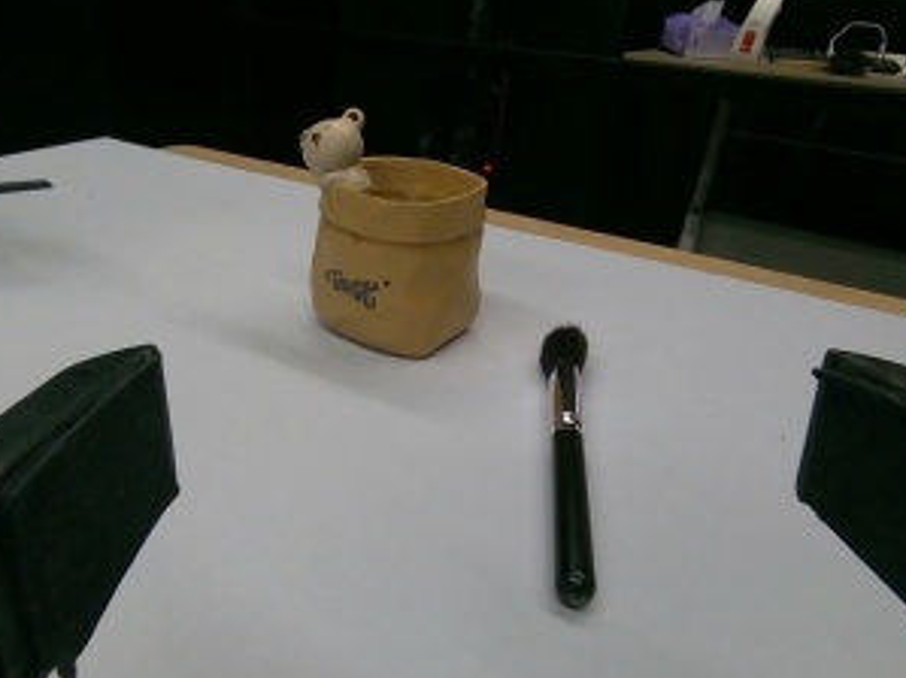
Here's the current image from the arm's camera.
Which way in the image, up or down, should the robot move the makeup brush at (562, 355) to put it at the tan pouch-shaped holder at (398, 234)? up
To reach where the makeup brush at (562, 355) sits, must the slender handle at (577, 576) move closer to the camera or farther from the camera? farther
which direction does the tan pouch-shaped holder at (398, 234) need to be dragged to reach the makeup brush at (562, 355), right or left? right
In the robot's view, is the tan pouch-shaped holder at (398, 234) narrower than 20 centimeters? yes
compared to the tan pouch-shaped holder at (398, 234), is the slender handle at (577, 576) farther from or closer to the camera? closer
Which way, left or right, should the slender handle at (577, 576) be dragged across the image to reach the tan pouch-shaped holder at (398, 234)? left
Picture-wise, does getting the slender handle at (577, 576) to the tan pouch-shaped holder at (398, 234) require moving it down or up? up
